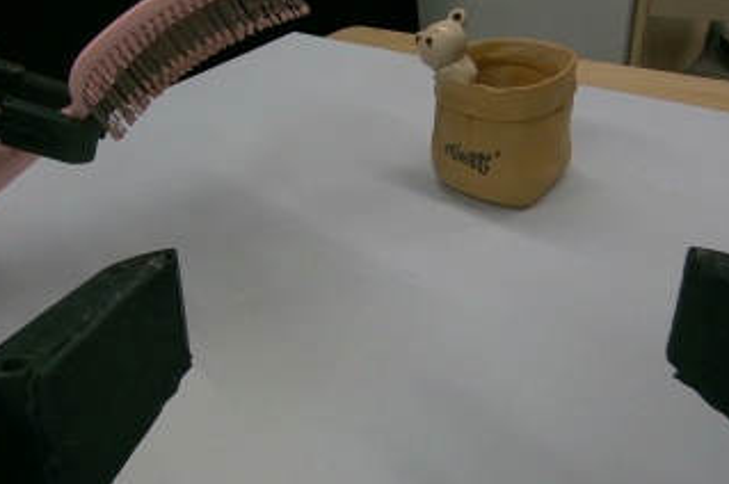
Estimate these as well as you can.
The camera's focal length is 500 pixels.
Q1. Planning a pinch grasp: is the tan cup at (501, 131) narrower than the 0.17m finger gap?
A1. Yes.

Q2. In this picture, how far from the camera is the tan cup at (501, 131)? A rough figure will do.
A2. About 27cm.

